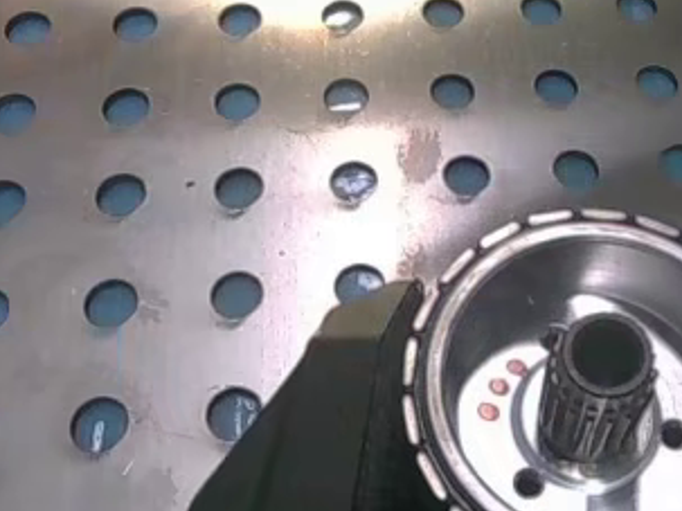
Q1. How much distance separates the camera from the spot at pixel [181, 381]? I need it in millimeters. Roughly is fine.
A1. 109 mm

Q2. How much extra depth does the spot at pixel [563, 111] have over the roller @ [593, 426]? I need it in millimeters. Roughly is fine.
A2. 41 mm

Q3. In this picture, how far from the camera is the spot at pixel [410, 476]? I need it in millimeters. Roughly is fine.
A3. 94 mm

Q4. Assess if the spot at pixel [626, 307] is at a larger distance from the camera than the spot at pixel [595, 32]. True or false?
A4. false

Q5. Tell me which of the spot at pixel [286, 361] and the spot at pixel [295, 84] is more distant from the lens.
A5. the spot at pixel [295, 84]

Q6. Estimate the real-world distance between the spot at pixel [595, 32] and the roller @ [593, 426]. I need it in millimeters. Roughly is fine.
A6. 70 mm

